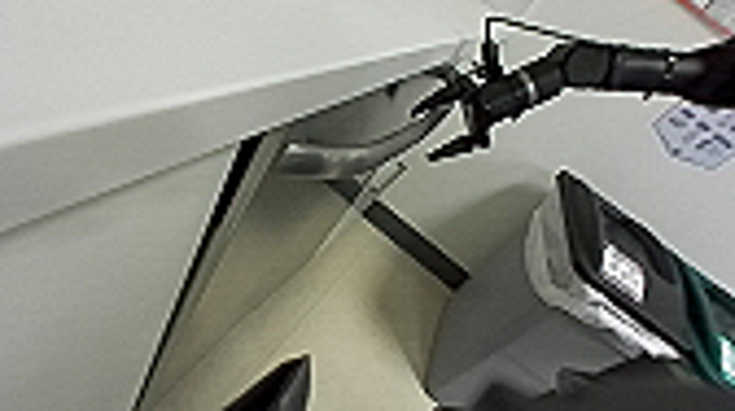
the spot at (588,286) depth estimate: 80.4 cm.
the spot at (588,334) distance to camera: 85.7 cm.
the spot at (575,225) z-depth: 92.9 cm.
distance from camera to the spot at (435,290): 157.5 cm.
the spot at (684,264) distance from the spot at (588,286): 40.4 cm.
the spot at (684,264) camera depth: 100.0 cm.
